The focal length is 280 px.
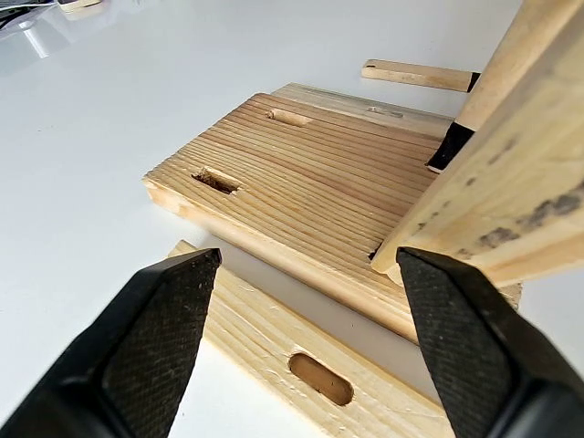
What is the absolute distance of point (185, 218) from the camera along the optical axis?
0.211 m

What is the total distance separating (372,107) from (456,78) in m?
0.108

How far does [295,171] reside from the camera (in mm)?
195

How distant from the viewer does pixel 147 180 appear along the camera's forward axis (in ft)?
0.656

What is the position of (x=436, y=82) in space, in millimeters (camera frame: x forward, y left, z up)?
(285, -140, 159)

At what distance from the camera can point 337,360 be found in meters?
0.125

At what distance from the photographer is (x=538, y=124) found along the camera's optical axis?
0.064 meters

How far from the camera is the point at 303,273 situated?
0.163 metres

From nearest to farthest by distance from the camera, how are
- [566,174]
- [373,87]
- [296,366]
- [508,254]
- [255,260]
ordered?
[566,174] < [508,254] < [296,366] < [255,260] < [373,87]

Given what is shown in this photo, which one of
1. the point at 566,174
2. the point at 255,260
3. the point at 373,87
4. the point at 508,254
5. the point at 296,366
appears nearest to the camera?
the point at 566,174

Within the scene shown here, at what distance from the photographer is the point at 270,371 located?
124 mm

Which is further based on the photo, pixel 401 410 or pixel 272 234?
pixel 272 234

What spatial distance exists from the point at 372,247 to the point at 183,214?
0.140 metres

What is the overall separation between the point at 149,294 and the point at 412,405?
0.110m

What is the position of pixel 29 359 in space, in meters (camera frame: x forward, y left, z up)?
(0.156, 0.155, -0.070)

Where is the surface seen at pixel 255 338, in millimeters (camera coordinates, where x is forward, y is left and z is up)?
(134, 22, -49)

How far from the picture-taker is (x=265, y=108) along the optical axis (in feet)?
0.826

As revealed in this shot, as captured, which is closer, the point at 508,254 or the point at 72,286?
the point at 508,254

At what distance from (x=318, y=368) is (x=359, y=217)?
87mm

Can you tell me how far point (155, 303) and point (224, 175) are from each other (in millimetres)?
149

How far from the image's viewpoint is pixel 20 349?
0.160 m

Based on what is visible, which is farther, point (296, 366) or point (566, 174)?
point (296, 366)

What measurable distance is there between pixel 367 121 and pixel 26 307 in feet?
0.904
